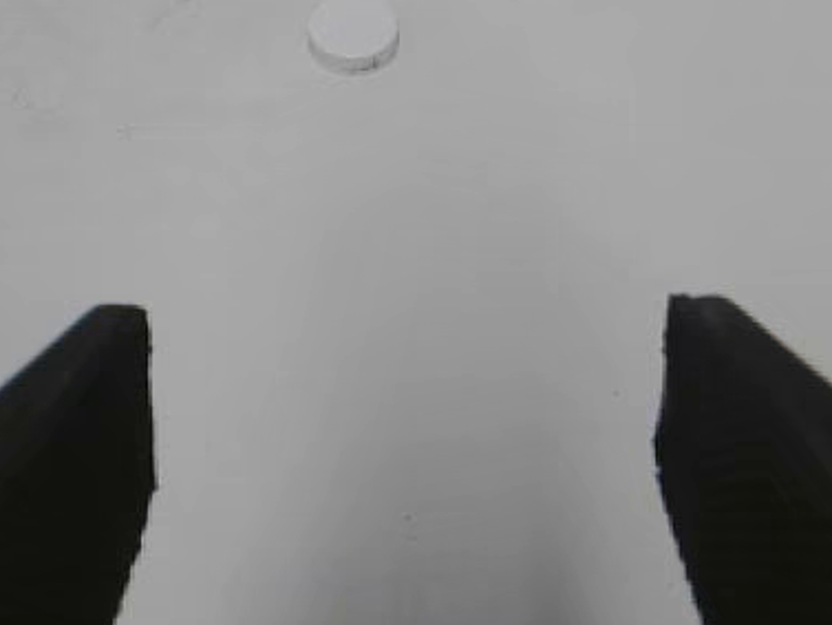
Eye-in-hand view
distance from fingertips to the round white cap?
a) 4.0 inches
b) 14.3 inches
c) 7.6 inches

b

